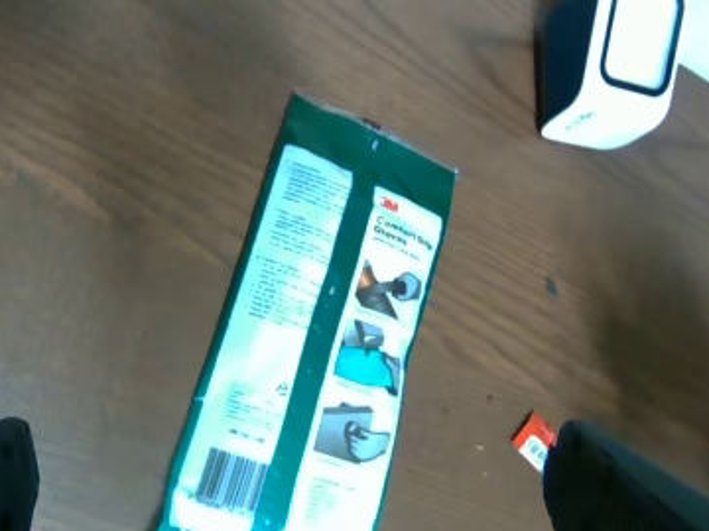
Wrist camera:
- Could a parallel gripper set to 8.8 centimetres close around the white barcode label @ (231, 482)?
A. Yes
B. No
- A
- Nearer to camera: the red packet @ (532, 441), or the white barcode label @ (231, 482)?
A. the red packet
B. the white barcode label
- B
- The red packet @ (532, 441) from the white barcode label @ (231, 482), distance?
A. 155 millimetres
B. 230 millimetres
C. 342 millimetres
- B
